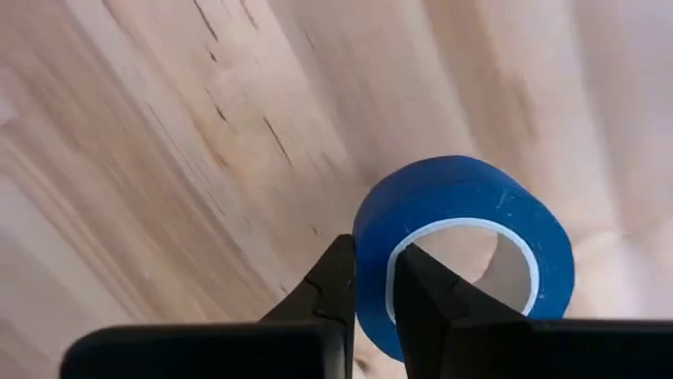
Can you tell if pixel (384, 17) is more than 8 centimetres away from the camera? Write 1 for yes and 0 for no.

1

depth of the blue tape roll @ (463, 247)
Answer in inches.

5.9

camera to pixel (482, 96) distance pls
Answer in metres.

0.125

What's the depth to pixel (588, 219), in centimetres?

14.8

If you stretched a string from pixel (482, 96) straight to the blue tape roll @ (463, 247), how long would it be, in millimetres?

65

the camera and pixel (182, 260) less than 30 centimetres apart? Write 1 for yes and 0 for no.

1

